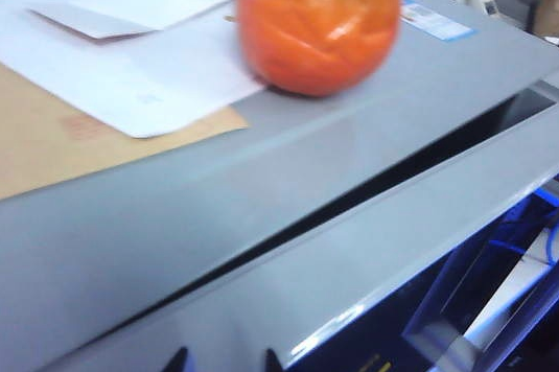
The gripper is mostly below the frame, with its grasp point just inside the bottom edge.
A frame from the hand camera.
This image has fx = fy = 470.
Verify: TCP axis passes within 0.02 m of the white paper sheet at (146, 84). no
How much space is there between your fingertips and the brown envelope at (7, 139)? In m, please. roughly 0.120 m
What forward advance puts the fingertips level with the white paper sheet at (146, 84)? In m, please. roughly 0.137 m
